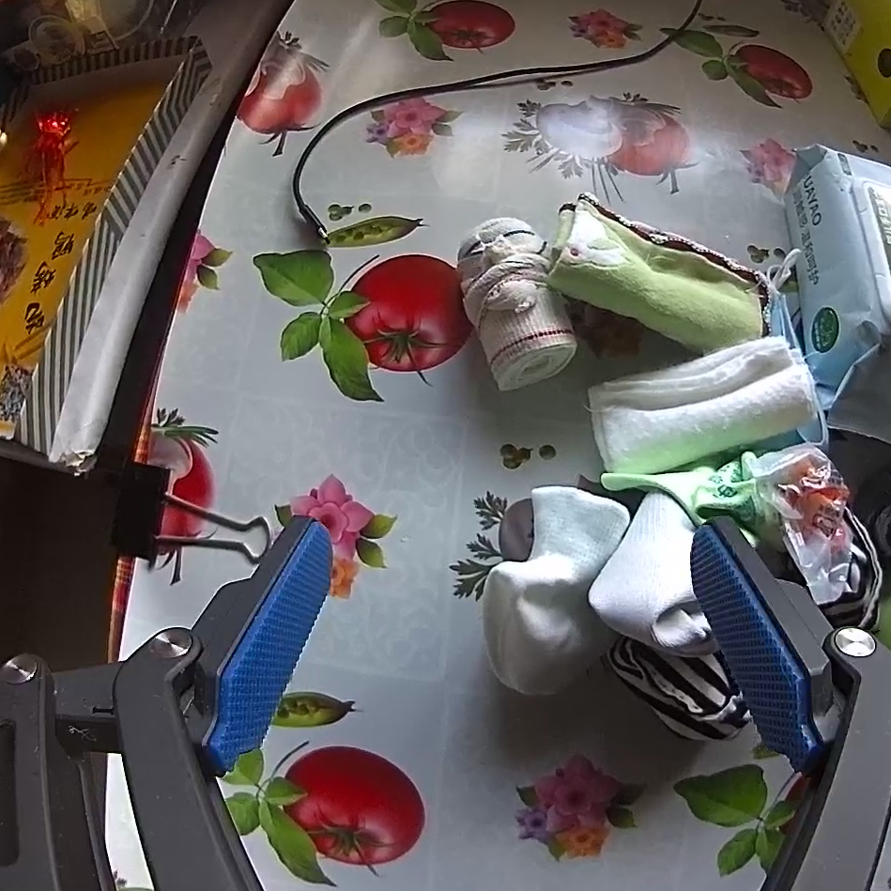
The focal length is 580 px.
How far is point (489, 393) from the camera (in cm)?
28.4
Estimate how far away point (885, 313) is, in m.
0.234
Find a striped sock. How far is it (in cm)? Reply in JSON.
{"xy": [684, 688], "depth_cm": 20.8}
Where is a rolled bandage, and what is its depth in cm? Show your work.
Pixel: (515, 308)
Opposite edges: (468, 316), (550, 289)
Span in pixels = √((550 - 468)² + (316 - 289)²) = 86 px
Physical span ≈ 4.0 cm
Distance from the camera = focal length · physical span / span in pixels = 580 · 4.0 / 86 = 27.0 cm
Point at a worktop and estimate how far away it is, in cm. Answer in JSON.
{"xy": [417, 439], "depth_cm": 27.5}
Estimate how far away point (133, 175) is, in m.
0.314
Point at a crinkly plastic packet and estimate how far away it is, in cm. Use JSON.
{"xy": [816, 514], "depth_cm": 20.9}
